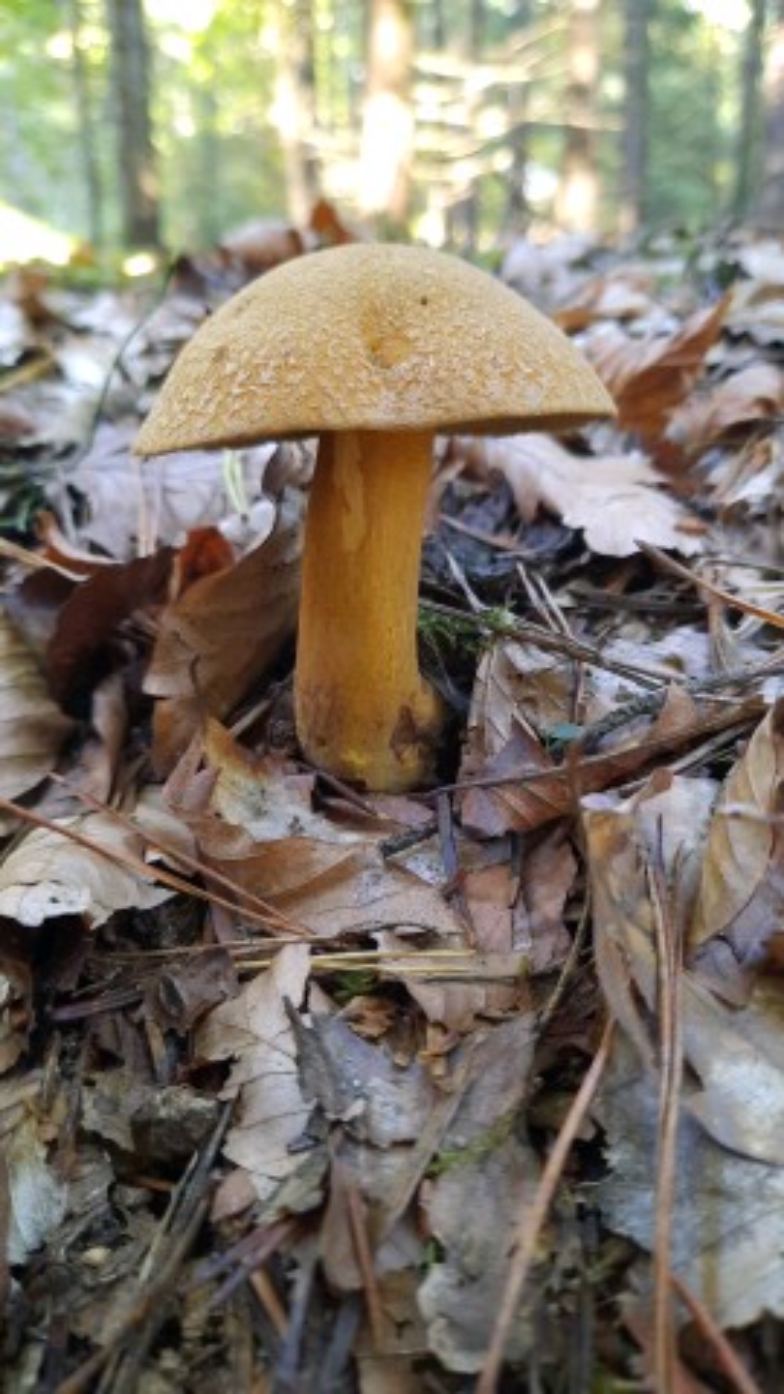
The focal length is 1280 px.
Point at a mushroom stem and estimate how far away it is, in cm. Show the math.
Location: (367, 614)
Endpoints: (367, 431), (367, 785)
Size in the image = 785 - 431 = 354 px
Physical size: about 6.7 cm
Distance from the camera = focal length * physical size / size in the image = 1280 * 6.7 / 354 = 24.2 cm
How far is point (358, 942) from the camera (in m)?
0.206
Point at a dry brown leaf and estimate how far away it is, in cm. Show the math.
Location: (480, 1200)
Endpoints: (457, 1369), (503, 1023)
Size in the image = sqrt((503 - 457)^2 + (1369 - 1023)^2) = 349 px
Physical size: about 4.5 cm
Distance from the camera = focal length * physical size / size in the image = 1280 * 4.5 / 349 = 16.5 cm
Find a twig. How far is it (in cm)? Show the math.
Location: (190, 863)
Endpoints: (50, 776), (306, 936)
Size in the image = sqrt((306 - 50)^2 + (936 - 776)^2) = 302 px
Physical size: about 5.0 cm
Distance from the camera = focal length * physical size / size in the image = 1280 * 5.0 / 302 = 21.2 cm
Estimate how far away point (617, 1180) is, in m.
0.165
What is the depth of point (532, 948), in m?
0.199
